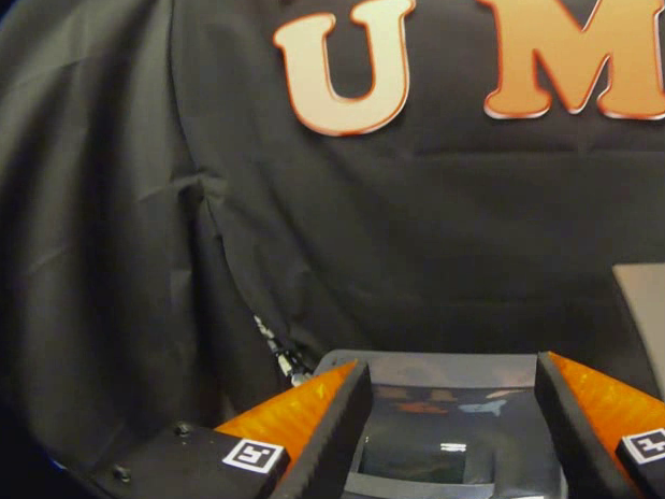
Comparing the point at column 258, row 188 and the point at column 560, row 251, the smaller distance from the camera belongs to the point at column 560, row 251.
Taking the point at column 600, row 409 as the reference, the point at column 639, row 248 is farther away by 39.5 centimeters.
Between the point at column 612, row 417 and the point at column 511, row 43, the one closer to the camera is the point at column 612, row 417.
Measured from the camera, the point at column 198, row 33 is 61.8 centimeters away.
